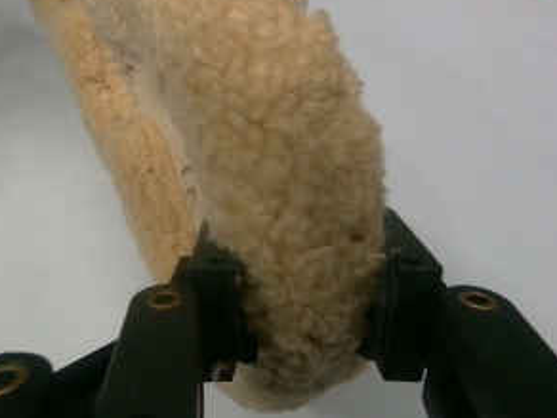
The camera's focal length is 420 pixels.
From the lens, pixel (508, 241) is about 21.9 cm away.
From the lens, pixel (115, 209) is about 22.6 cm away.
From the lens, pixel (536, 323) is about 19.6 cm away.
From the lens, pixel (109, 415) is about 4.8 cm away.
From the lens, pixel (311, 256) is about 7.9 cm away.
